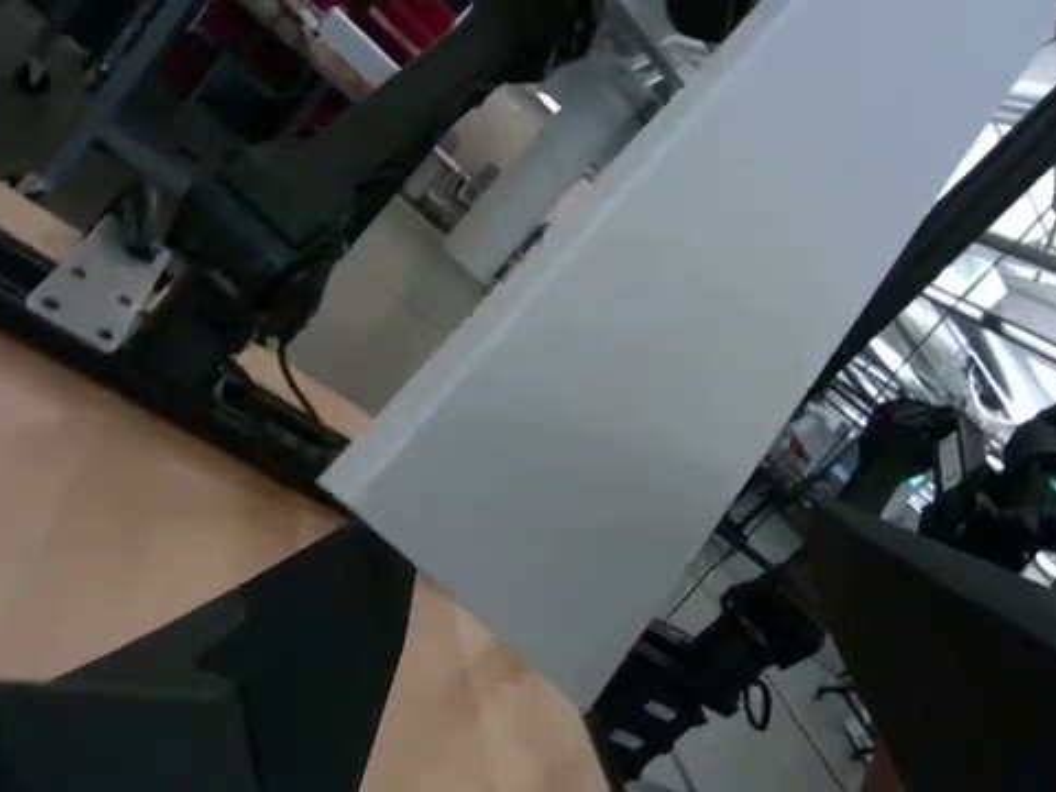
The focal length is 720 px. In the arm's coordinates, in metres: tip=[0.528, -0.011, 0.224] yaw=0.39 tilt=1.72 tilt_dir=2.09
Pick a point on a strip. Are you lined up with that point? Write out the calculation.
Strip: at (720, 331)
Going straight down, the gripper lands at: (614, 526)
Gap right in the image: about -0.007 m (measured in the arm's xy plane; from this camera angle, the point appears right of the landing spot)
Gap up in the image: about 0.004 m
Image right, in the arm's axes = (cos(yaw), sin(yaw)) = (cos(0.39), sin(0.39)) = (0.925, 0.380)
Image up, in the arm's axes = (-sin(yaw), cos(yaw)) = (-0.380, 0.925)
Move = gap right * image right + gap up * image up = -0.007 * (0.925, 0.380) + 0.004 * (-0.380, 0.925) = (-0.008, 0.001) m
Goal = tip + move = (0.528, -0.011) + (-0.008, 0.001) = (0.520, -0.010) m
Distance to move = sqrt((-0.008)^2 + 0.001^2) = 0.008 m
Lined up (within 0.02 m)? 0.008 < 0.02, so yes
